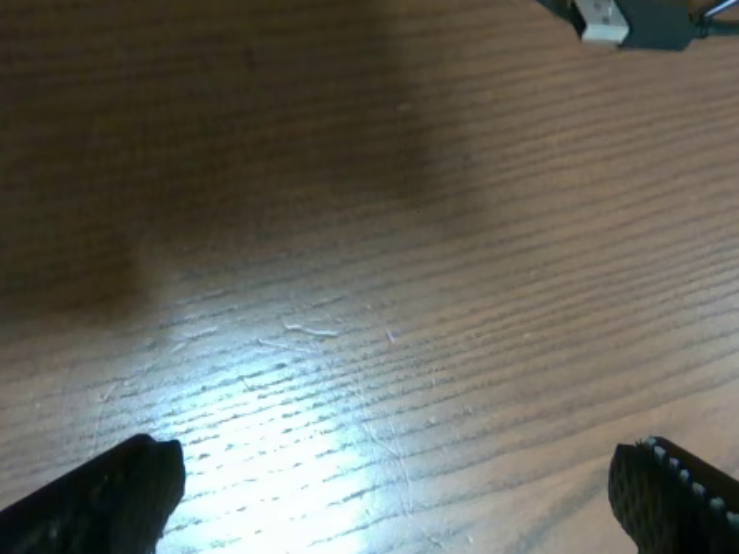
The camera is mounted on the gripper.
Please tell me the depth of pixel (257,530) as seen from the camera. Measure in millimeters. 149 mm
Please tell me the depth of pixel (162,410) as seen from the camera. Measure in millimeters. 135 mm
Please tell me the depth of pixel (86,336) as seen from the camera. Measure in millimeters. 126 mm
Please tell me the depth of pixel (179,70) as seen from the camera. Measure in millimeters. 120 mm
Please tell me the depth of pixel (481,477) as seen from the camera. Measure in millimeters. 168 mm
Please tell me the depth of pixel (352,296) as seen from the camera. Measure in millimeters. 143 mm
